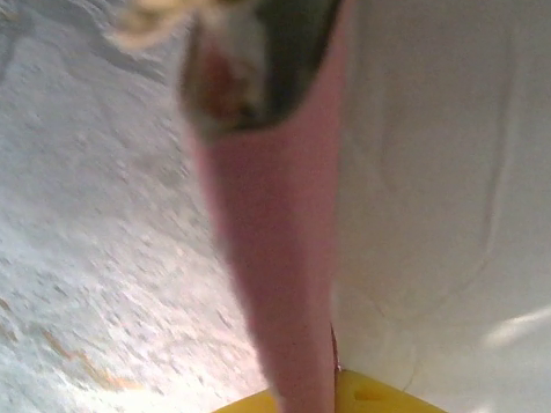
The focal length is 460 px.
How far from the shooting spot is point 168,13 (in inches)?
3.92

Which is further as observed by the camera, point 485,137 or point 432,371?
point 432,371

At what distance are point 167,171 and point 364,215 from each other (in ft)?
0.156

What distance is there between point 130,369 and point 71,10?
0.095 meters

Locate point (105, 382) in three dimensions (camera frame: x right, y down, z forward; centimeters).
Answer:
(-5.1, 5.3, 13.7)

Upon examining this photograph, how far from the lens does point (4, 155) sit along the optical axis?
0.389 ft

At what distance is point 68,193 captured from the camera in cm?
11.8

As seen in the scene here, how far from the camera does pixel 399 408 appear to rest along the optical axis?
0.071 metres

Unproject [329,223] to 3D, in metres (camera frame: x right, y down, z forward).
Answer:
(0.013, 0.004, 0.108)

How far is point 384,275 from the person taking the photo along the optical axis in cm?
10.9

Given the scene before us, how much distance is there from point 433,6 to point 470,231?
0.048 metres

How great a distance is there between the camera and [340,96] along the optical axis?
0.098 meters

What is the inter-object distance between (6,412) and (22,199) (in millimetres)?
77

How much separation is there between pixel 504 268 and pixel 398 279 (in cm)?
2.5

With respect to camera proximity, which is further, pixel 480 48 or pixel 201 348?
pixel 201 348

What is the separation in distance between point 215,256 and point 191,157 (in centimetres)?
2.5

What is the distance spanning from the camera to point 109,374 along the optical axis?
136 millimetres

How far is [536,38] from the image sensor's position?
8.6 centimetres

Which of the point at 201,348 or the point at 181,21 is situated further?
the point at 201,348

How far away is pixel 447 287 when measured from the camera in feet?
0.348

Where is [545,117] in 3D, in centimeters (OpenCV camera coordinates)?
(5.6, -1.8, 8.9)
